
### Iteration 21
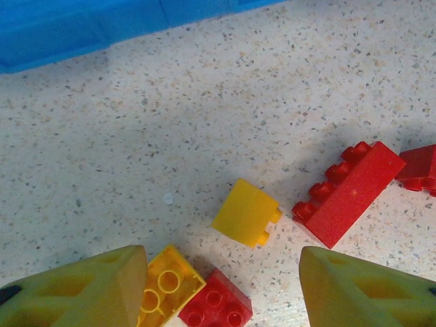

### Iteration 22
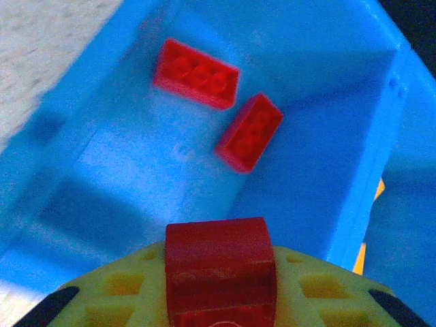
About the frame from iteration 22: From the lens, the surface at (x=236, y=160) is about 22.1 cm away.
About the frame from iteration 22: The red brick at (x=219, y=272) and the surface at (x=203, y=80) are 16.4 cm apart.
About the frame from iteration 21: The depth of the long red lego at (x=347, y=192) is 14.3 cm.
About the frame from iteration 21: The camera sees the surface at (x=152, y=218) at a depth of 18.0 cm.
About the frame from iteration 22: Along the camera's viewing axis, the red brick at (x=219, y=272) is 7.2 cm out.
